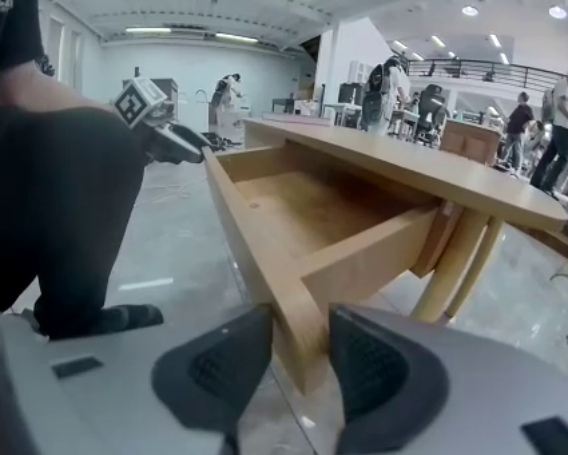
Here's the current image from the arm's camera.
What's the distance from my viewpoint to the surface at x=147, y=117? Reply in plain English.

The depth is 277 millimetres.

What is the distance between the camera and the surface at x=310, y=22? Reply in plain English.

Estimated at 3328 millimetres.

What is the depth value of the surface at x=455, y=214? Reply in plain English.

Roughly 182 millimetres from the viewpoint.

Is it more than 200 millimetres from the camera to the surface at x=145, y=301? (Y/N)

Y

Which is closest to the camera between the surface at x=364, y=50 and the surface at x=199, y=155? Reply in plain English.

The surface at x=199, y=155 is the nearer one.

Using depth, how far is the surface at x=199, y=155 from the surface at x=310, y=22? Reply in plain English.

Just about 5670 millimetres.

